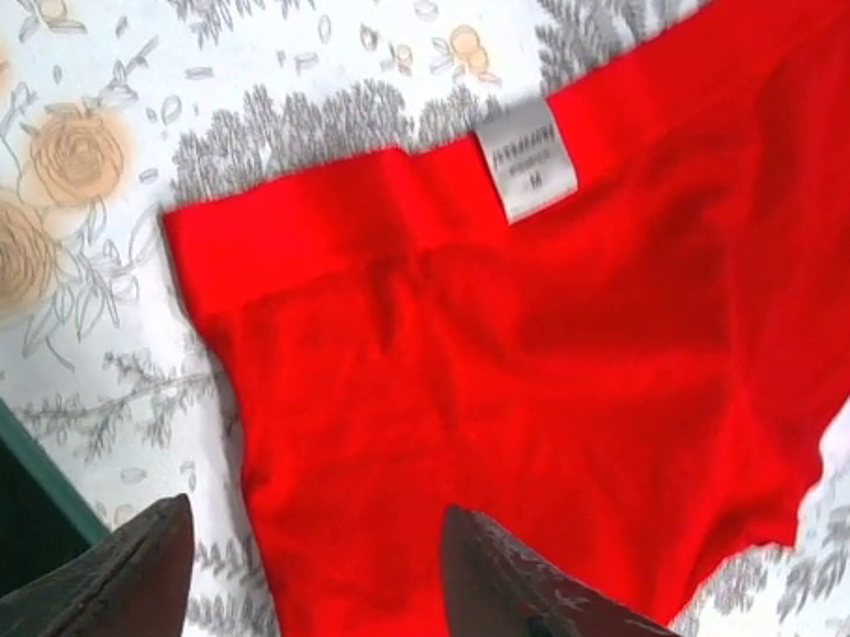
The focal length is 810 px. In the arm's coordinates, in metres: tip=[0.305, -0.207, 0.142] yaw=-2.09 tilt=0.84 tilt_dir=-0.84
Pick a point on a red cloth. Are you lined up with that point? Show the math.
Red cloth: at (578, 370)
Where the gripper would land, going straight down: (192, 450)
Error right in the picture ≈ 0.132 m
Error up in the picture ≈ 0.026 m
Picture right, in the arm's axes = (cos(yaw), sin(yaw)) = (cos(-2.09), sin(-2.09)) = (-0.496, -0.868)
Picture up, in the arm's axes = (-sin(yaw), cos(yaw)) = (0.868, -0.496)
Move = error right · picture right + error up · picture up = 0.132 · (-0.496, -0.868) + 0.026 · (0.868, -0.496) = (-0.043, -0.127) m
New position = tip + move = (0.305, -0.207) + (-0.043, -0.127) = (0.262, -0.334) m
Distance to move = √((-0.043)² + (-0.127)²) = 0.134 m
Lined up (within 0.02 m)? 0.134 ≥ 0.02, so no
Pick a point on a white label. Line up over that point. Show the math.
White label: at (529, 167)
Where the gripper would land, going straight down: (192, 450)
Error right in the picture ≈ 0.121 m
Error up in the picture ≈ 0.100 m
Picture right, in the arm's axes = (cos(yaw), sin(yaw)) = (cos(-2.09), sin(-2.09)) = (-0.496, -0.868)
Picture up, in the arm's axes = (-sin(yaw), cos(yaw)) = (0.868, -0.496)
Move = error right · picture right + error up · picture up = 0.121 · (-0.496, -0.868) + 0.100 · (0.868, -0.496) = (0.027, -0.155) m
New position = tip + move = (0.305, -0.207) + (0.027, -0.155) = (0.332, -0.362) m
Distance to move = √(0.027² + (-0.155)²) = 0.157 m
Lined up already (within 0.02 m)? 0.157 ≥ 0.02, so no
